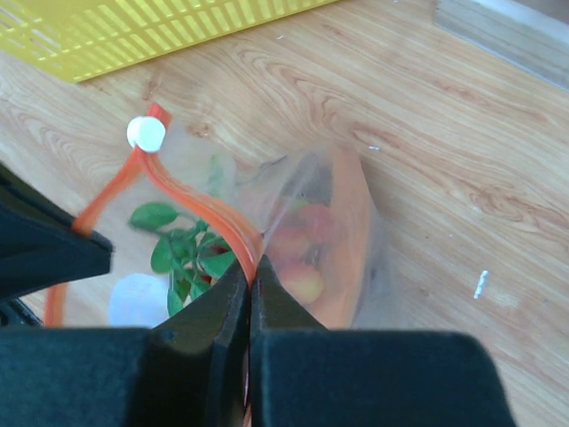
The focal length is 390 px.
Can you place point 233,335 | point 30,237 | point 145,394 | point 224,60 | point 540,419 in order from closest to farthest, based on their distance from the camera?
point 145,394 → point 233,335 → point 30,237 → point 540,419 → point 224,60

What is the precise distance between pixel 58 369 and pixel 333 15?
0.457 m

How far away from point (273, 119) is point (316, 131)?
1.86 inches

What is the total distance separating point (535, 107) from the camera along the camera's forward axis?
0.363m

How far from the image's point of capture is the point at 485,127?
368 millimetres

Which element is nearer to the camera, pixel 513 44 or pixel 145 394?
pixel 145 394

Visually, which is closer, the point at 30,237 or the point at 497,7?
the point at 30,237

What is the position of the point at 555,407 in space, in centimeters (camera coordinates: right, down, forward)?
(21.5, 15.4, 31.6)

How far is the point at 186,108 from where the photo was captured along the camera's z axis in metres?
0.433

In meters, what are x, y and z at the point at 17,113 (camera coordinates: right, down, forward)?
(-0.342, -0.128, 0.481)

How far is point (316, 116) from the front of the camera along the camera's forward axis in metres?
0.402

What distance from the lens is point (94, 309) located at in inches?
16.05

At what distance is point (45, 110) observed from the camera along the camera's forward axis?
0.473 metres

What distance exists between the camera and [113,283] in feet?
1.342

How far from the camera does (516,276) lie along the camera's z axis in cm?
33.9

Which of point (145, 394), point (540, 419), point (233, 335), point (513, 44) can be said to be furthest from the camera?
point (513, 44)

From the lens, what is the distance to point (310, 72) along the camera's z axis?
413 mm

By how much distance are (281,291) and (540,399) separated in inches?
12.76

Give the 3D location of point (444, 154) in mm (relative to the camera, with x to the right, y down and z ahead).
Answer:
(150, -55, 370)

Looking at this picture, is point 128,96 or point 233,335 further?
point 128,96

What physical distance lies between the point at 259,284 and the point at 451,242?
0.954 ft

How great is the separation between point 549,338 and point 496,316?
0.137 ft

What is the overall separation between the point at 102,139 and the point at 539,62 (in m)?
0.453
